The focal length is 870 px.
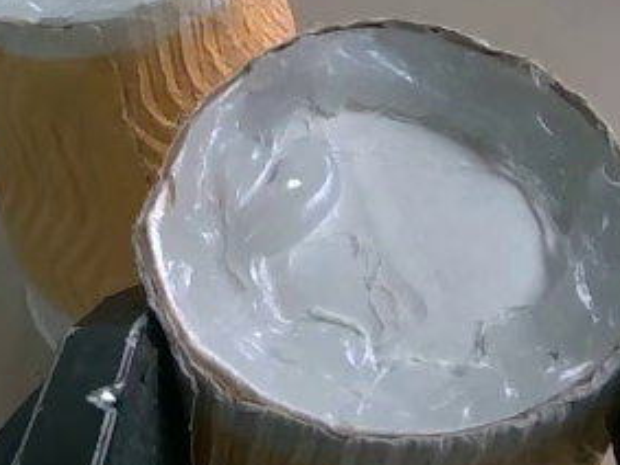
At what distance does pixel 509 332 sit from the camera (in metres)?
0.086

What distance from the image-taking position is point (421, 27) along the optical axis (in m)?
0.107

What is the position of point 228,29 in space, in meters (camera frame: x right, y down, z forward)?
(-0.012, -0.031, 0.130)

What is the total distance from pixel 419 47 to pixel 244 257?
0.116ft

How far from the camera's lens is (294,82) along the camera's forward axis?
0.106 metres

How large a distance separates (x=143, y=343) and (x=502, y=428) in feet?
0.115

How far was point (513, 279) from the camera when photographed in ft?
0.298

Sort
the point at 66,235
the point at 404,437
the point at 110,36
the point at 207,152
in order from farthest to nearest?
the point at 66,235, the point at 110,36, the point at 207,152, the point at 404,437

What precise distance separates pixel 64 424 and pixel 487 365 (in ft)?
0.128

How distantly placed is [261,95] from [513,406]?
0.048 metres

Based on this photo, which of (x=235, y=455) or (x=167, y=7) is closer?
(x=235, y=455)

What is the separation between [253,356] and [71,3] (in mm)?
67

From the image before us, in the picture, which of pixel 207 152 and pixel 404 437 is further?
pixel 207 152

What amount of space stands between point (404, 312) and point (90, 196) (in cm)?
6.9

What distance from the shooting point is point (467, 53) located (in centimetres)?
10.4

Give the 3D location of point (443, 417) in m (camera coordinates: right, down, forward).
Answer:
(0.012, 0.017, 0.078)

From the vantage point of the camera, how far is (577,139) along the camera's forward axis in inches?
3.85

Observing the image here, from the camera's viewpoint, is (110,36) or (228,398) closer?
(228,398)

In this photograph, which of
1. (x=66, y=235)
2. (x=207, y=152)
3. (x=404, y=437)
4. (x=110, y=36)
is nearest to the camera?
(x=404, y=437)

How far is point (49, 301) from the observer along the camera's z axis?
163 millimetres

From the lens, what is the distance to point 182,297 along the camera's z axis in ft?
0.288

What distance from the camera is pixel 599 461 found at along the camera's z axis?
0.093m

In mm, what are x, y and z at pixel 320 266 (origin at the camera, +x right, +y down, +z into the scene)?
(1, 4, 92)
